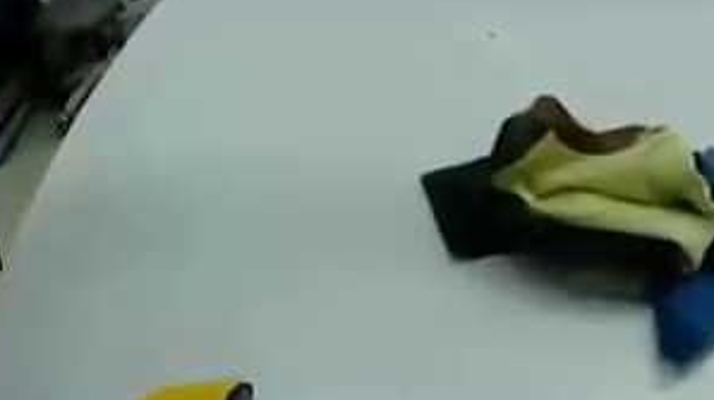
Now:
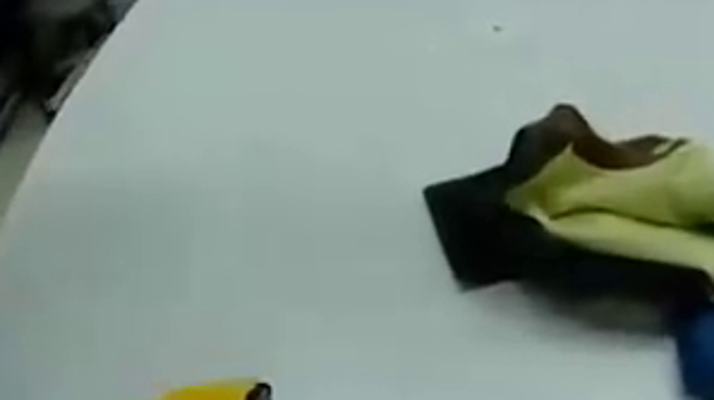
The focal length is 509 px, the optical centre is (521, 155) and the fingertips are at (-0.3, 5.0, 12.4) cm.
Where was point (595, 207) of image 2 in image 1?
[577, 187]
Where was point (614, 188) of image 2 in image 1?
[594, 170]
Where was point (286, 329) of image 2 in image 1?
[285, 312]
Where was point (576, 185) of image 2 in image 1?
[559, 168]
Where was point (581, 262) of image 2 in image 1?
[567, 238]
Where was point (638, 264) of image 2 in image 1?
[618, 237]
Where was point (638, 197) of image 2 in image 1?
[617, 178]
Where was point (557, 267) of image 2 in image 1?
[544, 242]
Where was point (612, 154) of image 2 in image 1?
[591, 141]
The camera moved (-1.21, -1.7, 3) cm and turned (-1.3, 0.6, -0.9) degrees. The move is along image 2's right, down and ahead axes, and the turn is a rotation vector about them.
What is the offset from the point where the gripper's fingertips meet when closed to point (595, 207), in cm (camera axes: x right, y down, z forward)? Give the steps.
Match in image 1: (577, 187)
Lens distortion: small
With the camera's turn undone = (577, 187) rotated by (1.3, -0.6, 0.9) degrees = (571, 176)
Parallax in y = 176 - 207 = -31 px
Pixels from centre = 176 - 155 = 21 px
Depth = (focal length × move down - pixels from centre × move ahead) / parallax = (509 × (-1.7) - 21 × 3) / (-31) = (-865.3 - 63) / (-31) = -928.3 / (-31) = 29.9 cm
Right of the camera = (x - centre x) × depth / focal length = (595 - 521) × 29.9 / 509 = 4.3 cm
Down from the camera = (y - centre y) × depth / focal length = (207 - 155) × 29.9 / 509 = 3.1 cm
Offset = (right, down, depth) - fingertips = (4.3, 3.1, 29.9) - (-0.3, 5.0, 12.4) = (4.6, -1.9, 17.5) cm
Between the fingers? no
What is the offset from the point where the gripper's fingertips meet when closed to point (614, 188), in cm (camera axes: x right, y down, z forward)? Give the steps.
Match in image 1: (594, 170)
Lens distortion: small
With the camera's turn undone = (594, 170) rotated by (1.3, -0.6, 0.9) degrees = (588, 160)
Parallax in y = 160 - 188 = -28 px
Pixels from centre = 160 - 155 = 5 px
Depth = (focal length × move down - pixels from centre × move ahead) / parallax = (509 × (-1.7) - 5 × 3) / (-28) = (-865.3 - 15) / (-28) = -880.3 / (-28) = 31.4 cm
Right of the camera = (x - centre x) × depth / focal length = (614 - 521) × 31.4 / 509 = 5.7 cm
Down from the camera = (y - centre y) × depth / focal length = (188 - 155) × 31.4 / 509 = 2.0 cm
Offset = (right, down, depth) - fingertips = (5.7, 2.0, 31.4) - (-0.3, 5.0, 12.4) = (6.0, -3.0, 19.0) cm
Between the fingers? no
